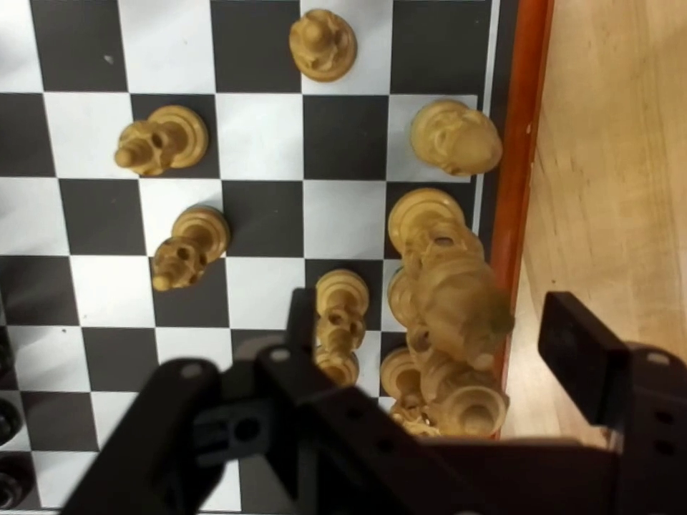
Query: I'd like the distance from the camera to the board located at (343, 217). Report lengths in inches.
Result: About 10.0 in.
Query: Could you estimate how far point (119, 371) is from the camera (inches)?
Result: About 11.1 in.
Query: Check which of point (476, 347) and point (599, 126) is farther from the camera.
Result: Point (599, 126).
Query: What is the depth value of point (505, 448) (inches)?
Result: About 3.7 in.
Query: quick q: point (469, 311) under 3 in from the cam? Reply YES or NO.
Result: NO.
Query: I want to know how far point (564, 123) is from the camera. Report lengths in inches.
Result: About 10.2 in.
